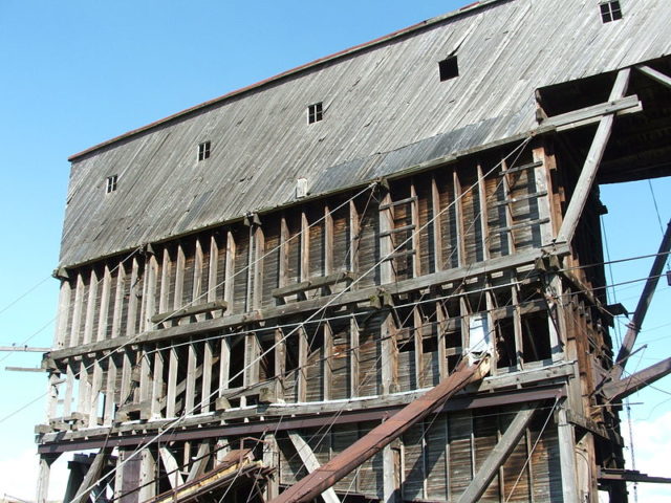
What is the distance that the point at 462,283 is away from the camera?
2031 cm

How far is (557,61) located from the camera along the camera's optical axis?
21.3 m

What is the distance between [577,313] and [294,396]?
25.0 ft

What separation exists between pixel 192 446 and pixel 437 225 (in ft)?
31.1

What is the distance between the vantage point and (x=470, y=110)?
2212 cm

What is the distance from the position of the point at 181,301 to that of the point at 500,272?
10687 millimetres

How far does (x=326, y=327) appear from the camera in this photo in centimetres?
2225

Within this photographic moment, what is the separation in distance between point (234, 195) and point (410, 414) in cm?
1110

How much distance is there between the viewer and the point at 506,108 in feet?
70.3

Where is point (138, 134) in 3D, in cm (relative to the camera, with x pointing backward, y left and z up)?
(-3086, 717, 426)

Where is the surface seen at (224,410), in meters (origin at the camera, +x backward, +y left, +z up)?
(-23.27, 3.04, -4.37)

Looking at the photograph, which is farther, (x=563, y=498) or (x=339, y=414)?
(x=339, y=414)

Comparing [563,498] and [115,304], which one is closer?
[563,498]

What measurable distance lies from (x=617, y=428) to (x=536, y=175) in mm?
7919

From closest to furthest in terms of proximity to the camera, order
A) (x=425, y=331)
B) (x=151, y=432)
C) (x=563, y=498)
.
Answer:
(x=563, y=498) → (x=425, y=331) → (x=151, y=432)

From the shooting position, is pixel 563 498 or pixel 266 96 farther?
pixel 266 96

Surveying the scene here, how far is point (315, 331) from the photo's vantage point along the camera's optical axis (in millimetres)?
22688

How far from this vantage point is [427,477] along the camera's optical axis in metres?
19.4

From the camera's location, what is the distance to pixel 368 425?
2077 centimetres

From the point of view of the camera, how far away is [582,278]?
22453 mm

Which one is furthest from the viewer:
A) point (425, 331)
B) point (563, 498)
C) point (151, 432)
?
point (151, 432)

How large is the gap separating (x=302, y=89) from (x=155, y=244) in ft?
22.6

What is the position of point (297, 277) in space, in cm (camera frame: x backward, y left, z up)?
(-2373, 107, -72)
